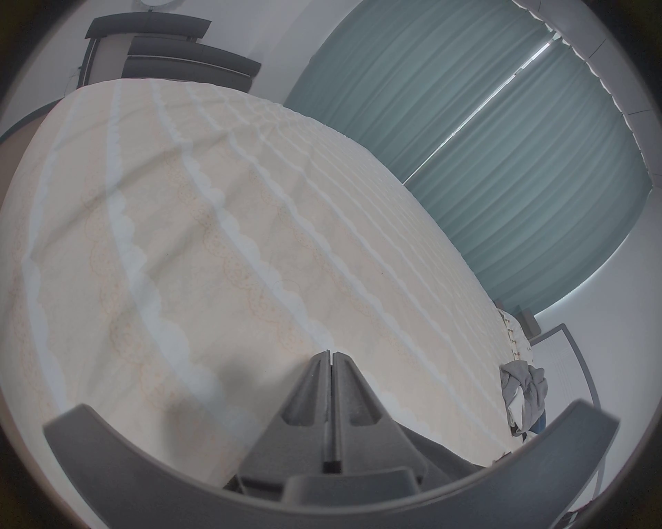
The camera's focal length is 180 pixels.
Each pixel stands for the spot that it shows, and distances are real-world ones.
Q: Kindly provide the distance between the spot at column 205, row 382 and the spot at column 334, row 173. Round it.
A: 15 inches.
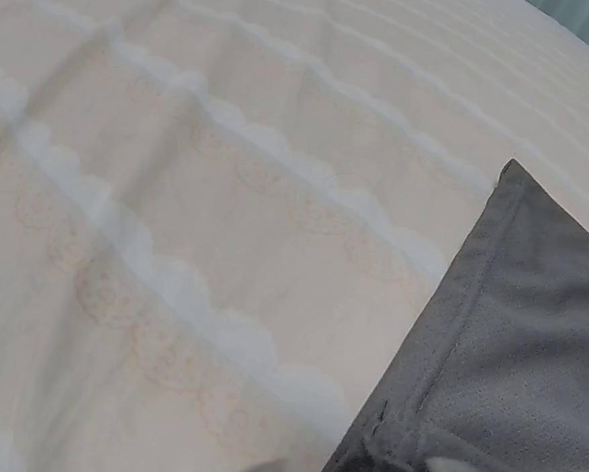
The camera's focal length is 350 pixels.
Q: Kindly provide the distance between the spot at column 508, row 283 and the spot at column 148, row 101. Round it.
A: 8 inches.
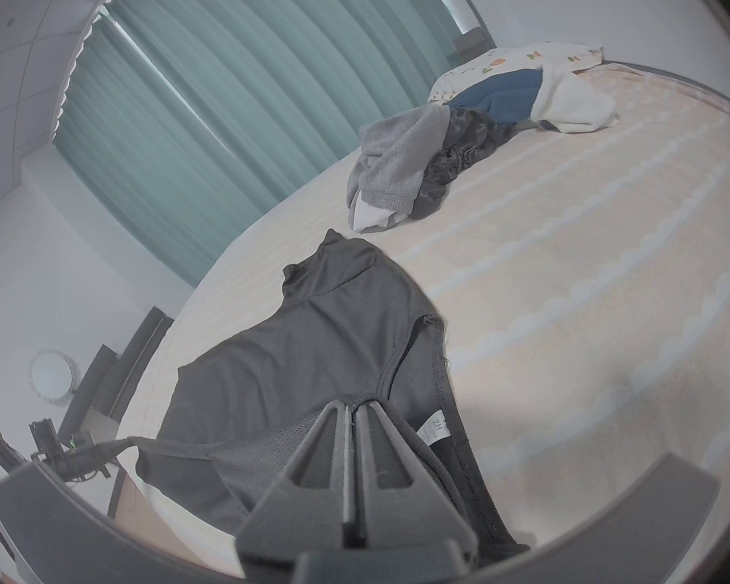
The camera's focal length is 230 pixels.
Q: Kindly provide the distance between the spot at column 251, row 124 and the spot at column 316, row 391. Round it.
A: 66 inches.
